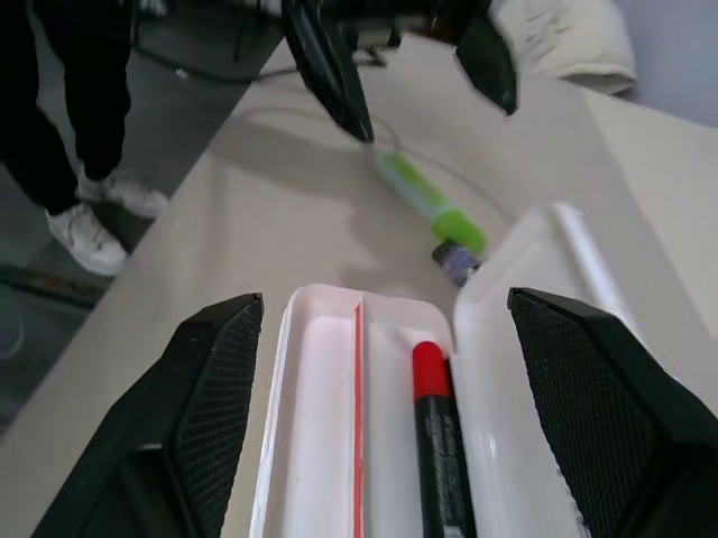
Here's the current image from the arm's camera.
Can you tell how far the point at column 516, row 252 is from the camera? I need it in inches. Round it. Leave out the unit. 8
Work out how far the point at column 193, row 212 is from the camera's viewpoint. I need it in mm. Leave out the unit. 272
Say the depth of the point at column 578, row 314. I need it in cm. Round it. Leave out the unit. 8
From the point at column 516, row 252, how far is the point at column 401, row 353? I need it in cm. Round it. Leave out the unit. 8
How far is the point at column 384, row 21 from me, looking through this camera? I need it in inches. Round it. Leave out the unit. 8
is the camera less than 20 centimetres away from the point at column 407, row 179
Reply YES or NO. NO
